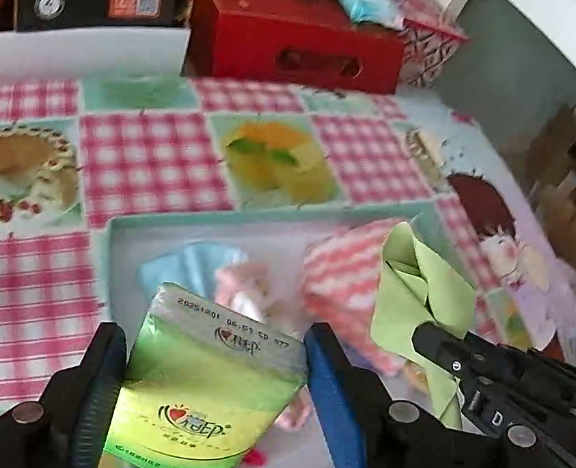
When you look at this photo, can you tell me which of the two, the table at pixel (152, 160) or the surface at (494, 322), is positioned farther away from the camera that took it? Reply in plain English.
The surface at (494, 322) is farther.

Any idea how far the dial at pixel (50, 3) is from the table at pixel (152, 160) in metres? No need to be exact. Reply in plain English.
The distance is about 0.20 meters.

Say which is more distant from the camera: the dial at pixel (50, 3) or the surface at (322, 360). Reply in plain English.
The farther one is the dial at pixel (50, 3).

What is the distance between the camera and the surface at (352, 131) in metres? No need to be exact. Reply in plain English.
Estimated at 0.47 meters.

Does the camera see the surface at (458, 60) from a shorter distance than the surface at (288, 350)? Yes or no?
No.

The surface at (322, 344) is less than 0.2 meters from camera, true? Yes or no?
Yes.

